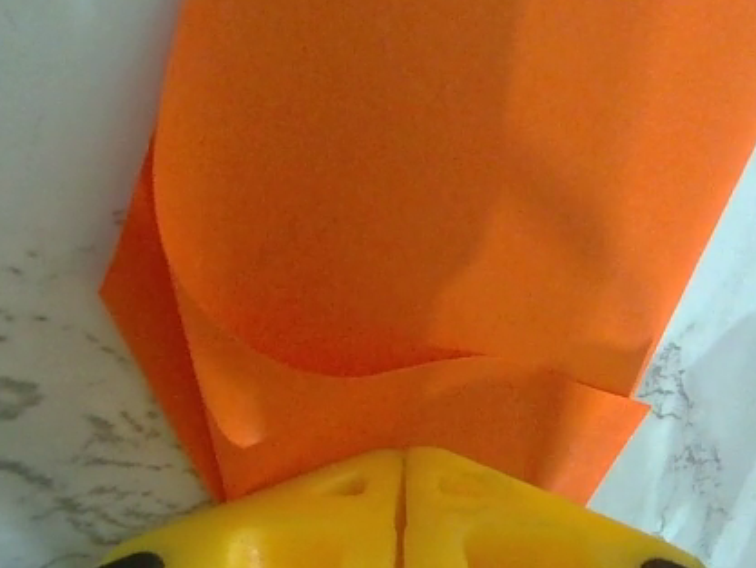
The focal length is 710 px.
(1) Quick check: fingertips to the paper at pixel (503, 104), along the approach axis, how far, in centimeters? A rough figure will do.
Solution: Still 1 cm.
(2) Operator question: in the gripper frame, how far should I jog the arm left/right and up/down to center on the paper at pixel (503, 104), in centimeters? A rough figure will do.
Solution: Move 1 cm right and 5 cm up.
